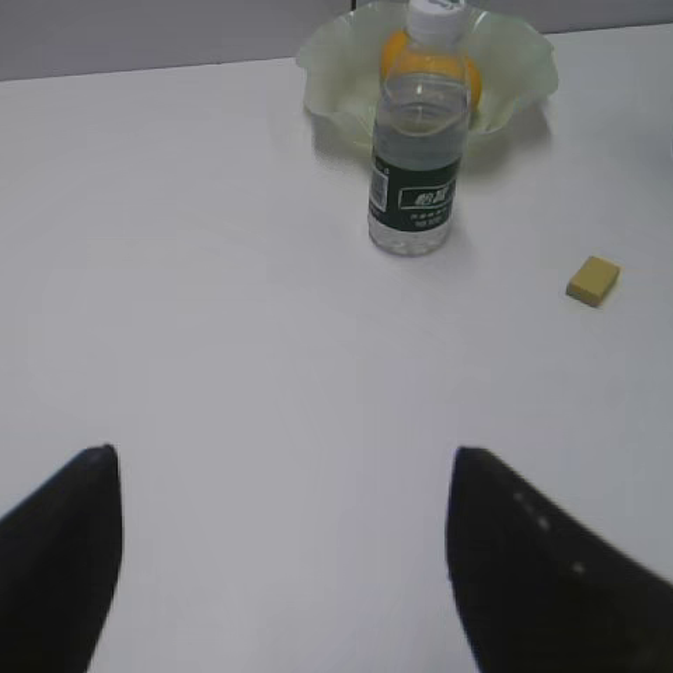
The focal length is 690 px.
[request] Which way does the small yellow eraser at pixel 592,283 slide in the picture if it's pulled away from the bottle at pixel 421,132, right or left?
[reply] right
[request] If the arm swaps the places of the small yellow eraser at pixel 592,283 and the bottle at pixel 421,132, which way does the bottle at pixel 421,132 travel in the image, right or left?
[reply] right
